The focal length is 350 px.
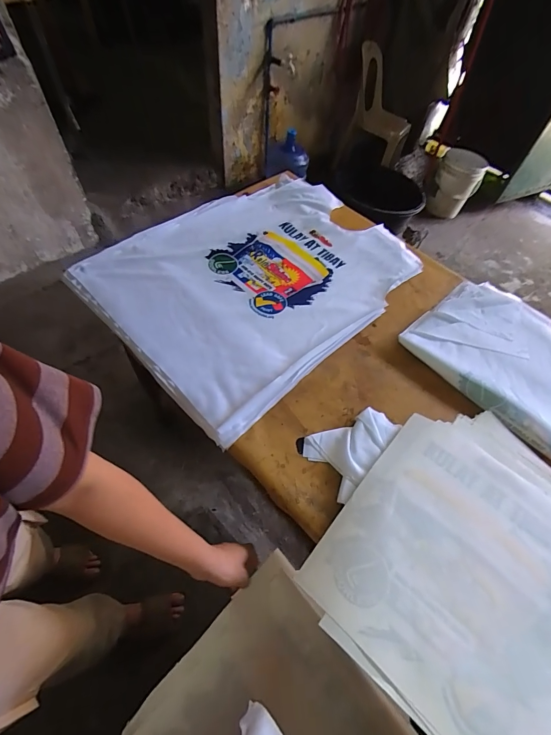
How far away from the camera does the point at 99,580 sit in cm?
102.2

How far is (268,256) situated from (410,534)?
66.4 cm

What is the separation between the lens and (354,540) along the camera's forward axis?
48.8 centimetres

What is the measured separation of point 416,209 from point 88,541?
241.6 centimetres

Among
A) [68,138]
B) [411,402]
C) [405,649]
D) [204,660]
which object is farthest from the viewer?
[68,138]

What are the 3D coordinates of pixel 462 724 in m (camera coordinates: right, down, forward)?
(0.201, 0.383, 0.377)

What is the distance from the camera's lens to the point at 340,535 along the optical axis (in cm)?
49.5

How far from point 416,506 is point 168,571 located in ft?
2.768

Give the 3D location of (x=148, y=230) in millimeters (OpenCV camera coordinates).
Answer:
(-311, -334, 858)

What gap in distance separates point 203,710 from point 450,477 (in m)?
0.506

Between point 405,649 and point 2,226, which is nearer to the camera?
point 405,649

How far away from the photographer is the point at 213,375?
648 mm

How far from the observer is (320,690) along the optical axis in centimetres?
52.6

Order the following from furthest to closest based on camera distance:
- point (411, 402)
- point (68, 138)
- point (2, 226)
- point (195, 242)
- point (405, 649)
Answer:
point (68, 138)
point (2, 226)
point (195, 242)
point (411, 402)
point (405, 649)

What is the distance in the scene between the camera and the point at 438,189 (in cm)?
243.2

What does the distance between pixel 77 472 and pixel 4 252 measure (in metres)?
1.712

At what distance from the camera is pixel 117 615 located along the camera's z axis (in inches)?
32.78

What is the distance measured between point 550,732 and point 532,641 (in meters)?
0.080

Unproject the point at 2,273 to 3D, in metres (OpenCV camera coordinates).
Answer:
(-1.246, -0.430, 1.603)

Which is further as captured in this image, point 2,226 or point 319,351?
point 2,226

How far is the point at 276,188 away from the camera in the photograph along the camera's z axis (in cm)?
101.7

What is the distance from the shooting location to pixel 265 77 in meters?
1.852

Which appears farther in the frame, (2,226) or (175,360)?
(2,226)
